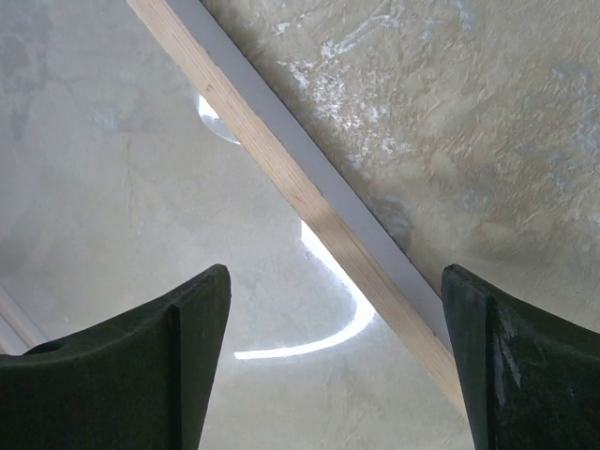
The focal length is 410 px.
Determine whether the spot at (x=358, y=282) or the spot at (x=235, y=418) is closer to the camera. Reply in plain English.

Going with the spot at (x=358, y=282).

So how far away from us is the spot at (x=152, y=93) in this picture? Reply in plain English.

Depth: 8.0 inches.

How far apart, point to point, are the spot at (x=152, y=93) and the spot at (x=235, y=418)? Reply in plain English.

Best guess: 8.0 inches.

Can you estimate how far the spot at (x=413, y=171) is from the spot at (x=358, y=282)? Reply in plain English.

My estimate is 2.0 inches.

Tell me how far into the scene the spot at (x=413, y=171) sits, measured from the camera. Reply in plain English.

Estimated at 6.0 inches.

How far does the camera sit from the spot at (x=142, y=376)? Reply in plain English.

I'd say 3.4 inches.

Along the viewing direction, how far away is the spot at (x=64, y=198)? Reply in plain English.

Maybe 10.6 inches.

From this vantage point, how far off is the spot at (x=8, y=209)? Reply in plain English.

Approximately 12.2 inches.

